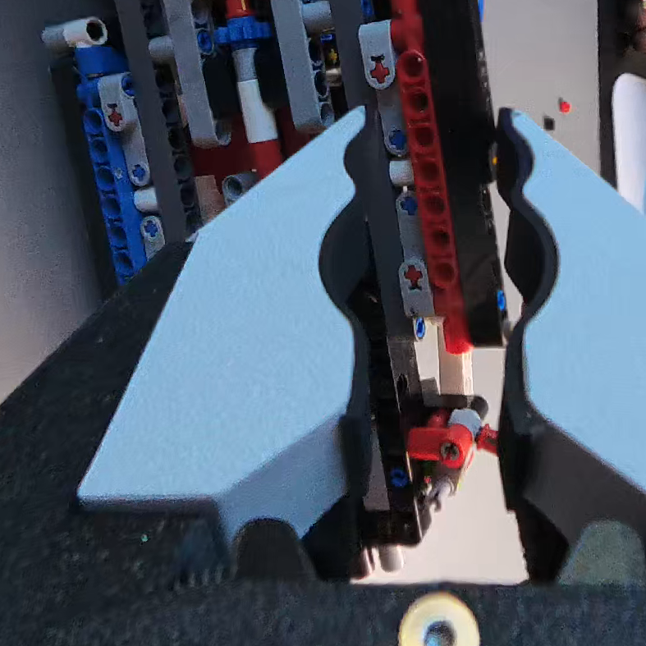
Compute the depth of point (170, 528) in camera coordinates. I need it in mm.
70 millimeters

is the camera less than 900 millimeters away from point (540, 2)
yep

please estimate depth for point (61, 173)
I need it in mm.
208 millimeters

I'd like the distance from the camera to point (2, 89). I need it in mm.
195 millimeters

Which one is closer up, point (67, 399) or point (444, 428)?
point (67, 399)

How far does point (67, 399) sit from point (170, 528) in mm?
21 millimeters

